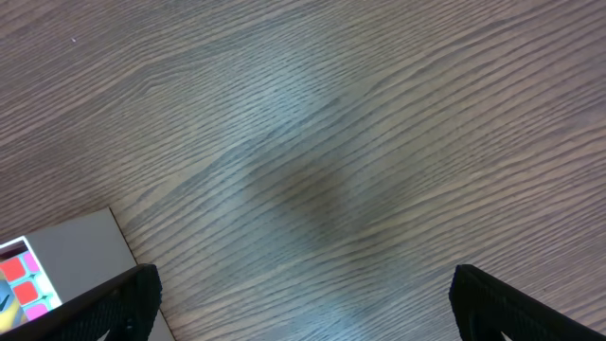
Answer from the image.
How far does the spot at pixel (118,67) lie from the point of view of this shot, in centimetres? ~27.7 cm
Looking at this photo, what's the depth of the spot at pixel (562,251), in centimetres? ~29.7 cm
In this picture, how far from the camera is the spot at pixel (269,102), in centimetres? ~28.2 cm
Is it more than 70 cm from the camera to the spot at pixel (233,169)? no
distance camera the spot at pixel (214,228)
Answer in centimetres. ~28.9 cm
